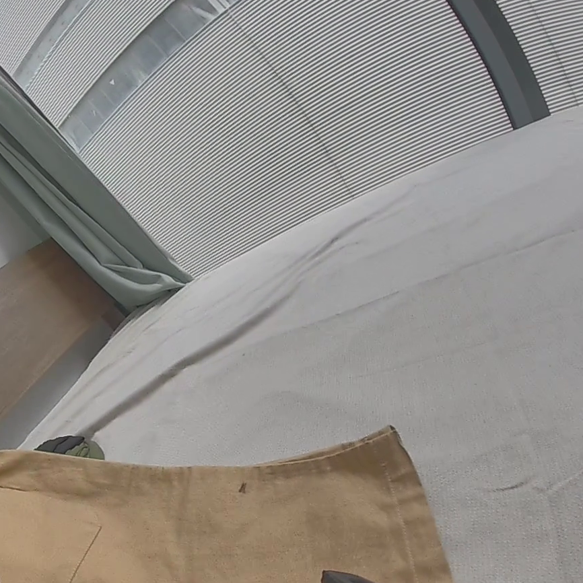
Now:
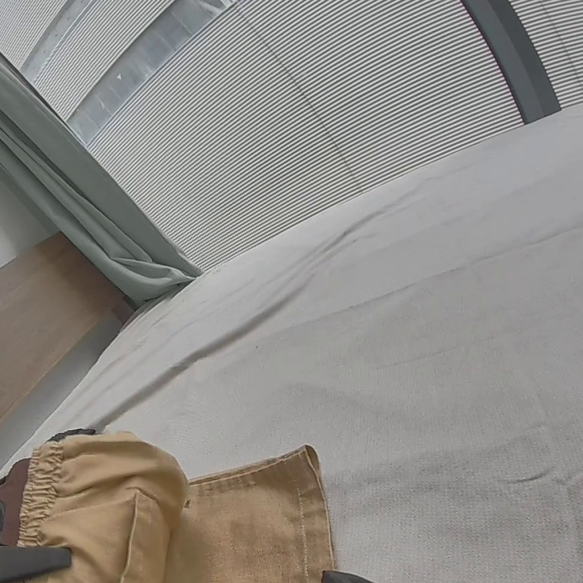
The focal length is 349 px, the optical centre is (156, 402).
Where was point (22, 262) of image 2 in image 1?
[13, 268]
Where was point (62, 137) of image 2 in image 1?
[54, 144]
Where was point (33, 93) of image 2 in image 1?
[25, 99]
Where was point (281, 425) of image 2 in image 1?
[265, 433]
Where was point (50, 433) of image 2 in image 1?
[40, 440]
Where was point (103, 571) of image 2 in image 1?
moved
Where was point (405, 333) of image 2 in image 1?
[389, 341]
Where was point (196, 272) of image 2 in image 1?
[186, 278]
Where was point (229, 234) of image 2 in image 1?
[220, 240]
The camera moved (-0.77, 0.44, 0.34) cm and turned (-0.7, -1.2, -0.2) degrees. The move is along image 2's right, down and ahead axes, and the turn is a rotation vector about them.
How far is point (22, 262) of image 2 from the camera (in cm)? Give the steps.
Match in image 1: (13, 268)
Lens distortion: too large to triangulate
Depth ≈ 119.0 cm
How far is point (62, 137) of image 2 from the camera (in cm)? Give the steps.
Match in image 1: (54, 144)
Lens distortion: too large to triangulate
Depth ≈ 101.7 cm
